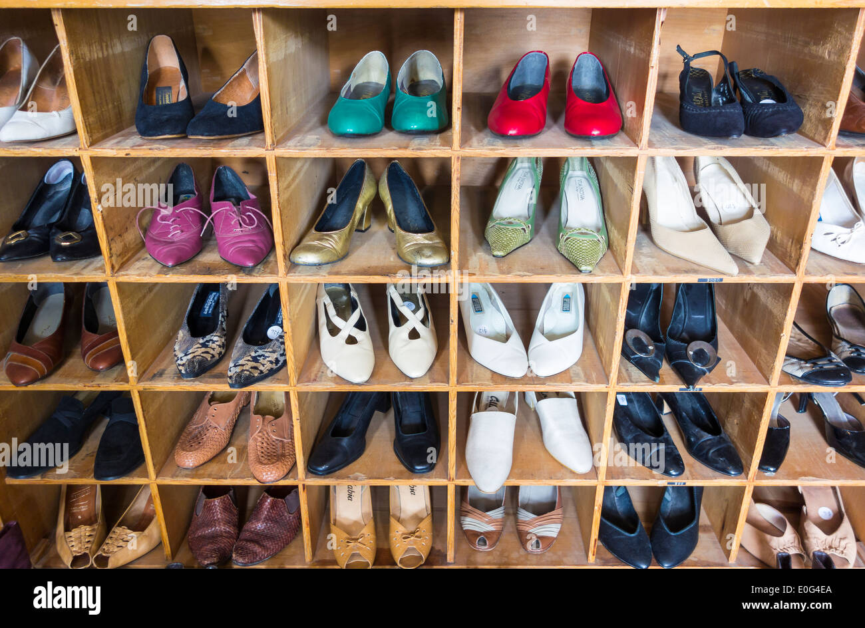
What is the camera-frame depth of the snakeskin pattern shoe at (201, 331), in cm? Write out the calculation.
Edges: (200, 283), (198, 376)
Real size across the view ≈ 30.8 cm
Apparent size = sqrt((200 - 198)^2 + (376 - 283)^2) = 93 px
Focal length ≈ 650 px
Depth = focal length * real size / apparent size = 650 * 30.8 / 93 = 215.3 cm
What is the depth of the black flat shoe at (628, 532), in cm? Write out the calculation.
Edges: (605, 486), (643, 568)
Real size across the view ≈ 31.3 cm
Apparent size = sqrt((643 - 605)^2 + (568 - 486)^2) = 90 px
Depth = focal length * real size / apparent size = 650 * 31.3 / 90 = 226.1 cm
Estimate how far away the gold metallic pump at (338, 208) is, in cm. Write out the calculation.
Edges: (363, 159), (297, 264)
Real size across the view ≈ 39.2 cm
Apparent size = sqrt((363 - 297)^2 + (264 - 159)^2) = 124 px
Depth = focal length * real size / apparent size = 650 * 39.2 / 124 = 205.5 cm
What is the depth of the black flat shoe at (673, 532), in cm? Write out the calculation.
Edges: (679, 486), (671, 567)
Real size across the view ≈ 28.8 cm
Apparent size = sqrt((679 - 671)^2 + (567 - 486)^2) = 81 px
Depth = focal length * real size / apparent size = 650 * 28.8 / 81 = 231.1 cm
